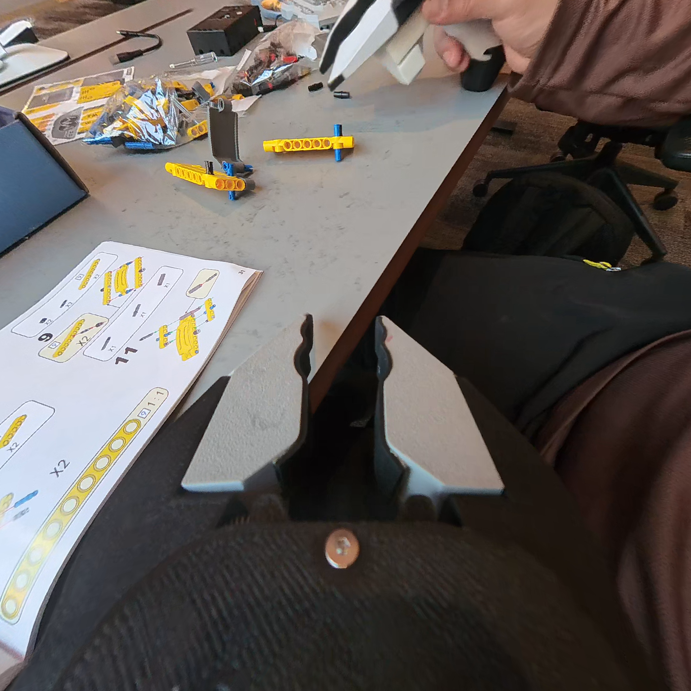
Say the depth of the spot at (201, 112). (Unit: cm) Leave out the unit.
28.4
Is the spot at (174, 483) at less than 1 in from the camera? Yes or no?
no
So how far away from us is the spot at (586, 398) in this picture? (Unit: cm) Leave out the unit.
19.1
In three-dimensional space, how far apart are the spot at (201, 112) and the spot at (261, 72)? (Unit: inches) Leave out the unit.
3.3
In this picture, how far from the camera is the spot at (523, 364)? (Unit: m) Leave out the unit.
0.239
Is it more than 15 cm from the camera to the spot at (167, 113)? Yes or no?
yes
